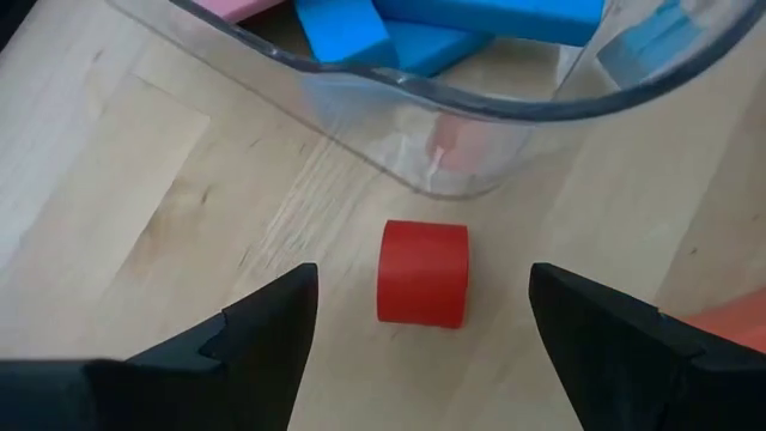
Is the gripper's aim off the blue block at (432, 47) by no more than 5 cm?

no

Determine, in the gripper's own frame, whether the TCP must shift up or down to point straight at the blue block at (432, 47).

up

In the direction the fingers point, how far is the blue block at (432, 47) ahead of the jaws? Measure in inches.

approximately 2.1 in

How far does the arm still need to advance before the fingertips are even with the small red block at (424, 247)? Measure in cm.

approximately 1.5 cm

